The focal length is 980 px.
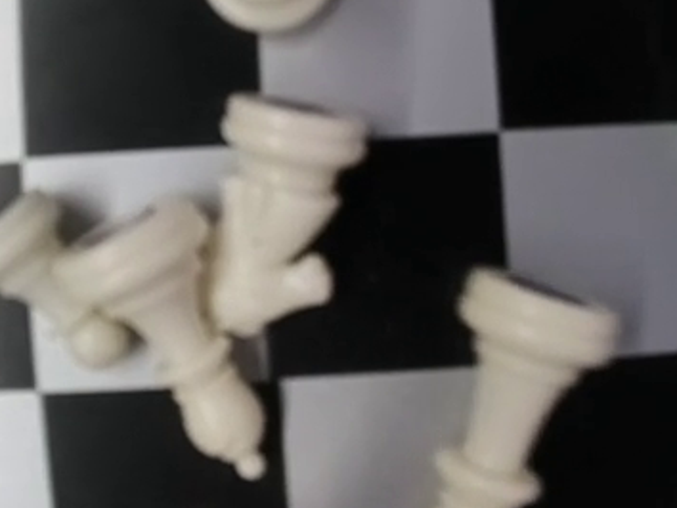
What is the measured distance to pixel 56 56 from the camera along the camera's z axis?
0.128 metres

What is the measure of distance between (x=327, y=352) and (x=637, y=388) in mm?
43

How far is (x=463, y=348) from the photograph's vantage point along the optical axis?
13.1cm

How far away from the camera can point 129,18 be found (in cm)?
12.8

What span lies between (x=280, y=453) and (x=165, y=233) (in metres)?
0.037

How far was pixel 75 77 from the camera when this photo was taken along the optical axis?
0.128 m

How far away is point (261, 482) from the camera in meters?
0.131

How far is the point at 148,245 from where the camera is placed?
11.1 centimetres

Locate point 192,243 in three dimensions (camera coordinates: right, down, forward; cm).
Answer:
(-1.7, -0.1, 11.5)

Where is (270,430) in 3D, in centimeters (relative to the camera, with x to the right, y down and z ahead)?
(-0.9, 2.4, 13.1)

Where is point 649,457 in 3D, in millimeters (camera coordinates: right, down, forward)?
(43, 29, 132)

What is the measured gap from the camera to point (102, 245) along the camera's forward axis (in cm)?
11.1

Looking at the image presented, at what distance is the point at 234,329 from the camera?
4.91 inches

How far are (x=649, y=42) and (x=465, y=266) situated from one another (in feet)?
0.132

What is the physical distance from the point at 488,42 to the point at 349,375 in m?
0.049

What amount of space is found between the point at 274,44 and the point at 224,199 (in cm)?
2.3

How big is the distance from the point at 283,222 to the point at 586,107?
45mm

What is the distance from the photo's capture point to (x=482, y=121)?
12.9 centimetres
